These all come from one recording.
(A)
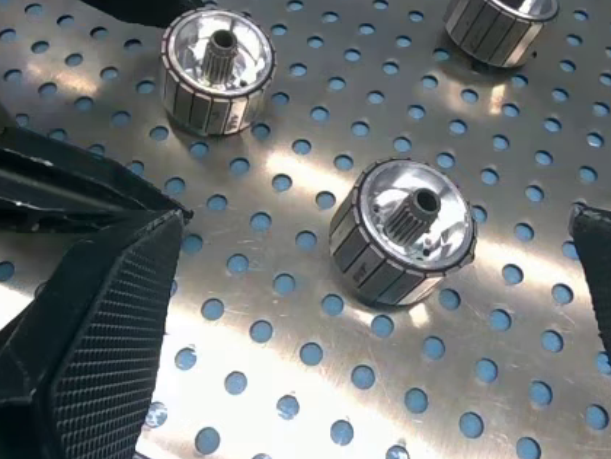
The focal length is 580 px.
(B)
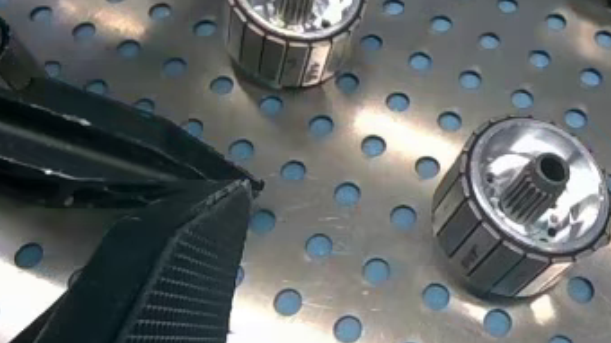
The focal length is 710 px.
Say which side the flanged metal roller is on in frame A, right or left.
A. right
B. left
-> A
